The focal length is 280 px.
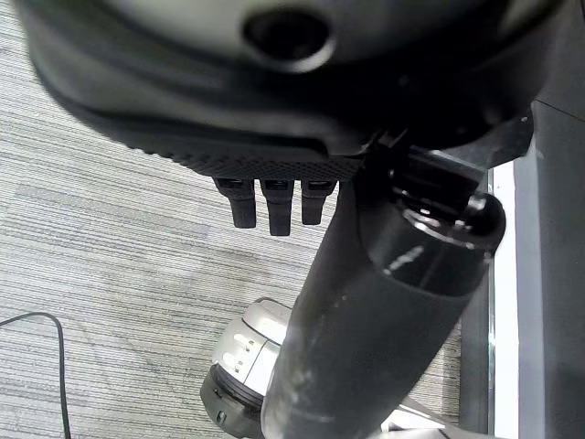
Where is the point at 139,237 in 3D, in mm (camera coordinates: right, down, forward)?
(-298, 13, 497)

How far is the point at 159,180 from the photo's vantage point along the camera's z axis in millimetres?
528

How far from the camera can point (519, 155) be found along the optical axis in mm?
69

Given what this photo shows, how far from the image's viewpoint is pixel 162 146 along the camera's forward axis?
0.198 feet

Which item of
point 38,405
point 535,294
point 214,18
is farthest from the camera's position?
point 535,294

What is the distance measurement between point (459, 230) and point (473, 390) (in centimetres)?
62.7

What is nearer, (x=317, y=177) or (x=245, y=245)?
(x=317, y=177)

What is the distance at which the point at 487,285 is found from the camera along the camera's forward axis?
541 millimetres

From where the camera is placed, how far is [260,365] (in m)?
0.24

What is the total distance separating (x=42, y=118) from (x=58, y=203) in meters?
0.17

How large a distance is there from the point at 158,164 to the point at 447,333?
22.88 inches

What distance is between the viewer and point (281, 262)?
0.55 meters

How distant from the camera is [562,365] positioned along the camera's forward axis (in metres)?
0.49

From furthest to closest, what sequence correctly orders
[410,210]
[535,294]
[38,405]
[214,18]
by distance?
[535,294] → [38,405] → [410,210] → [214,18]

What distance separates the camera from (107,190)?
50.3 centimetres

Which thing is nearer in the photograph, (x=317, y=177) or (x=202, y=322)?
(x=317, y=177)

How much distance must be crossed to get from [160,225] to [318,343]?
1.656ft

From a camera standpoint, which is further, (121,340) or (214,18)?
(121,340)

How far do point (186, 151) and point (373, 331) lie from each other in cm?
6.7

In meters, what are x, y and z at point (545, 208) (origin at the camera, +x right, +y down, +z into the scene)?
(0.497, -0.046, 0.575)

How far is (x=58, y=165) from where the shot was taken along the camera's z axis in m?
0.49

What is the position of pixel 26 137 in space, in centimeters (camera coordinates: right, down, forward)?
(-50.1, -16.6, 49.0)
